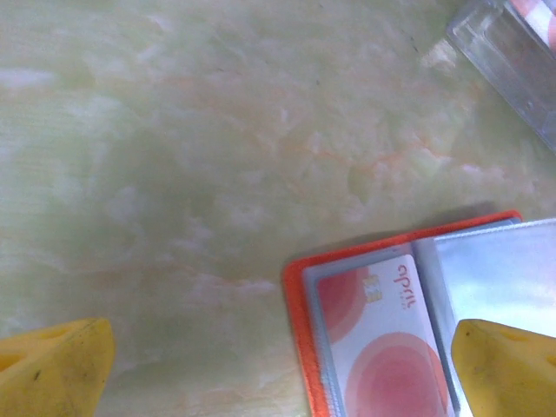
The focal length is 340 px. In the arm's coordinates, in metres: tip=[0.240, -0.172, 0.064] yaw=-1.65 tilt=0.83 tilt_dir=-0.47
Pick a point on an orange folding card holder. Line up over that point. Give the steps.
Orange folding card holder: pixel (296, 294)
Where the gripper would land: (234, 306)
Offset right in the picture: about 0.028 m
Offset up in the picture: about 0.005 m
Picture right, in the arm's axes = (cos(yaw), sin(yaw)) = (cos(-1.65), sin(-1.65)) = (-0.079, -0.997)
Picture up, in the arm's axes = (-sin(yaw), cos(yaw)) = (0.997, -0.079)
Move = offset right * picture right + offset up * picture up = 0.028 * (-0.079, -0.997) + 0.005 * (0.997, -0.079) = (0.003, -0.028) m
New position = tip + move = (0.240, -0.172) + (0.003, -0.028) = (0.243, -0.200) m
Length of the move = sqrt(0.003^2 + (-0.028)^2) = 0.028 m
Lined up before moving (within 0.02 m)? 0.028 >= 0.02, so no
